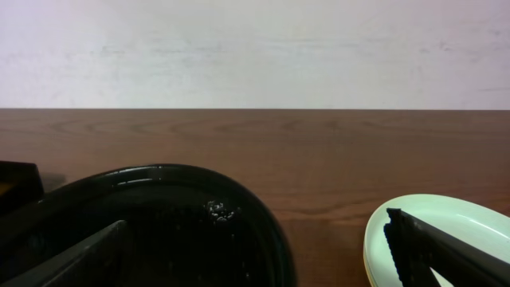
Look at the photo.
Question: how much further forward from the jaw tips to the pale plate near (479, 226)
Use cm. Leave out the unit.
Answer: 14.4

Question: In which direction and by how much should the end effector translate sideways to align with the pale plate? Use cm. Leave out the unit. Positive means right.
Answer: 24.4

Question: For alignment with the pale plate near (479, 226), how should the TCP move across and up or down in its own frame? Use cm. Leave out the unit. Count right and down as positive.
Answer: (24.4, 12.6)

